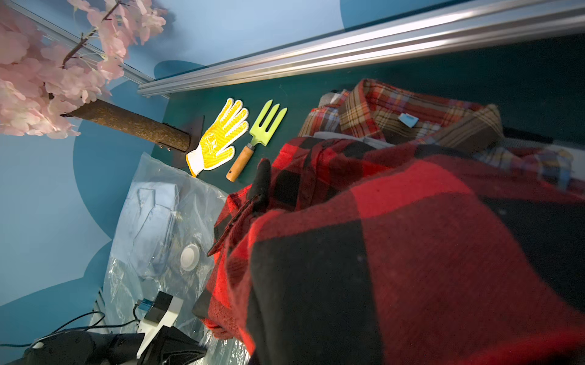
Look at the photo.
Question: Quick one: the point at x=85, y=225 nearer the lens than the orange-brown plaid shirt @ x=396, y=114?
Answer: no

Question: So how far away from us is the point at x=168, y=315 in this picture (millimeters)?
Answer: 350

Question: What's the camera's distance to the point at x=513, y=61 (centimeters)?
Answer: 24.4

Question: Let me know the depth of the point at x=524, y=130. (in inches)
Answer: 8.9

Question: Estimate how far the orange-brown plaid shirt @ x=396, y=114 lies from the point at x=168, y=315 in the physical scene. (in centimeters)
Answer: 46.6

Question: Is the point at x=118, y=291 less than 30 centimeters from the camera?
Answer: no

